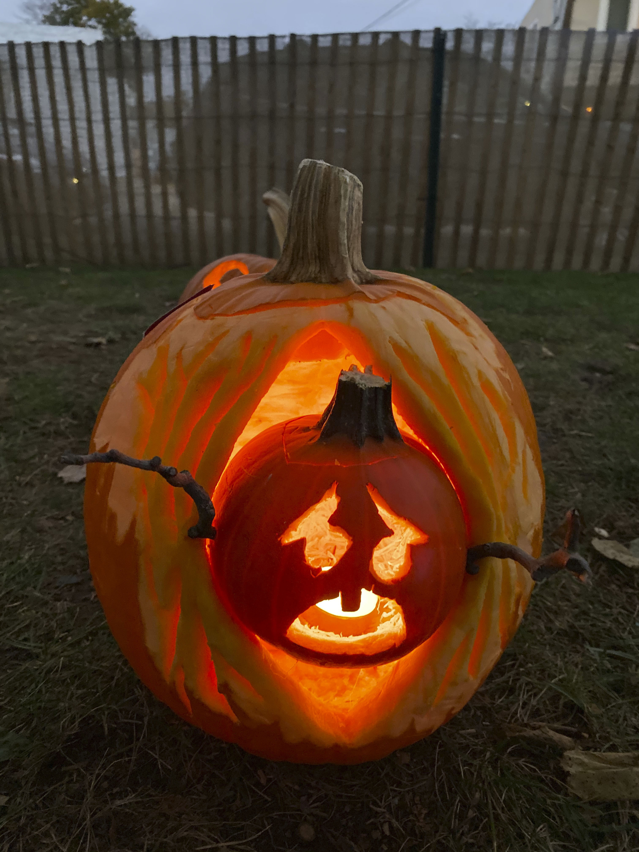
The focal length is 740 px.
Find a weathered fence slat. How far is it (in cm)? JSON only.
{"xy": [506, 147], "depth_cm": 367.7}
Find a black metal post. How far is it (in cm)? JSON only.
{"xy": [434, 148], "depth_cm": 367.3}
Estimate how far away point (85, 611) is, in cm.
148.1
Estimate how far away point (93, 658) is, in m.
1.384
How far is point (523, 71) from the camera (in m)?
3.587
